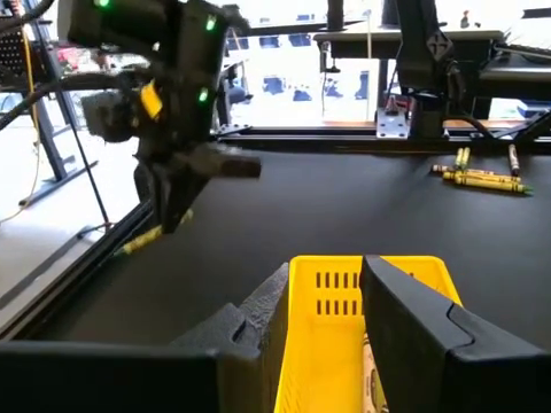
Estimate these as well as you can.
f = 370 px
How far away does the spot at (400, 239) sit from the point where this was shot (cm)? Digits only.
=> 39.9
I'm trying to figure out how much farther back the spot at (99, 220) is than the spot at (172, 103). Any idea (cm)? Digits only.
=> 187.7
Need depth of the spot at (108, 109) from the camera. Give it in cm. Digits only.
=> 29.2
Compute the depth of the spot at (472, 311) in camera coordinates. Give it in cm. Digits only.
=> 30.3
What depth would a depth sensor at the camera report for the spot at (235, 203) (cm)? Digits only.
=> 49.4
Report the depth value at the spot at (132, 330). Give it in cm. Digits only.
=> 31.2
